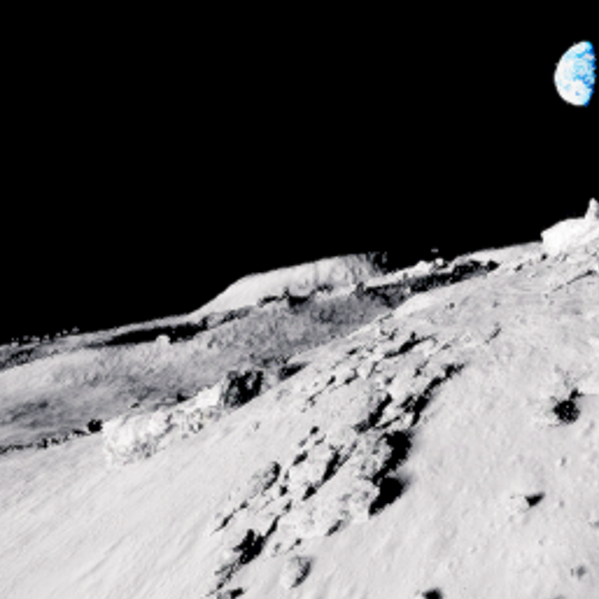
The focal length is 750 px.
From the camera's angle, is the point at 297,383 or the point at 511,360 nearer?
the point at 511,360

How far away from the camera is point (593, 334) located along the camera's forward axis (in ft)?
59.2

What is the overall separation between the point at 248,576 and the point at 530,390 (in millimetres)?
7797

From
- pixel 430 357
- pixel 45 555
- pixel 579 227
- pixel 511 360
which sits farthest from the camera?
pixel 579 227

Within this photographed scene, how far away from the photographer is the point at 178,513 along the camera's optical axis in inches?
1045

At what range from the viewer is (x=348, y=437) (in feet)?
70.8

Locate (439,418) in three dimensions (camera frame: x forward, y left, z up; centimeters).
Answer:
(1985, -382, -312)

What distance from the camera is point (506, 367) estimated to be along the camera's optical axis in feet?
66.9

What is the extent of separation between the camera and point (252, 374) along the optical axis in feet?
131

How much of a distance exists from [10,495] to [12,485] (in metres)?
4.22

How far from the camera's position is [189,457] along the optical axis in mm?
34260

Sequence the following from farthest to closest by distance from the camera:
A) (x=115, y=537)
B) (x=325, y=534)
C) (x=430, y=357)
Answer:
1. (x=115, y=537)
2. (x=430, y=357)
3. (x=325, y=534)

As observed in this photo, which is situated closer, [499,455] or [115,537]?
[499,455]

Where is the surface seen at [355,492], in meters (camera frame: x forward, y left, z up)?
(17.57, -1.44, -4.31)

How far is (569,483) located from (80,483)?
35.5 metres

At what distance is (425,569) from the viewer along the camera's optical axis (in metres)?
14.4

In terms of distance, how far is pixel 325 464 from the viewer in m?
20.3

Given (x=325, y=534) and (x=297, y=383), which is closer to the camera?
(x=325, y=534)

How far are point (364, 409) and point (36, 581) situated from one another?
13.7m

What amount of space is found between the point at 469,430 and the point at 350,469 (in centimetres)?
307

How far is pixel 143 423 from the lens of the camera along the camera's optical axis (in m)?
41.5

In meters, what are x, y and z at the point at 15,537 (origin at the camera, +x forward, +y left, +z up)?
(38.84, 12.12, -10.43)

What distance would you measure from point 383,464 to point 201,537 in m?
6.78
